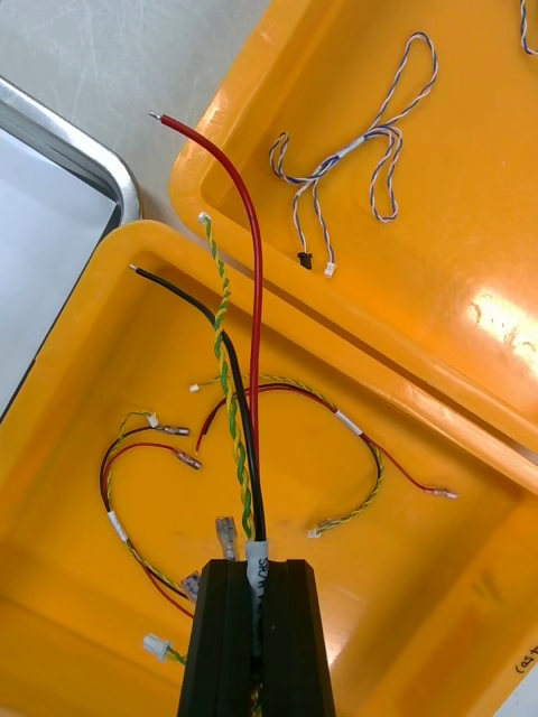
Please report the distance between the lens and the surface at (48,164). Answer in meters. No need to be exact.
About 0.27 m.
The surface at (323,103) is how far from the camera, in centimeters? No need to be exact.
I'd say 27 cm.
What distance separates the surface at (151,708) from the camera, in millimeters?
It's roughly 312 mm from the lens.
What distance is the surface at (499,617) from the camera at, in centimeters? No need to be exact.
About 29 cm from the camera.
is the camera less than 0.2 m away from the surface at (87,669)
no
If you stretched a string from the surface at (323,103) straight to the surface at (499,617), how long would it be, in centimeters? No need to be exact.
approx 35 cm
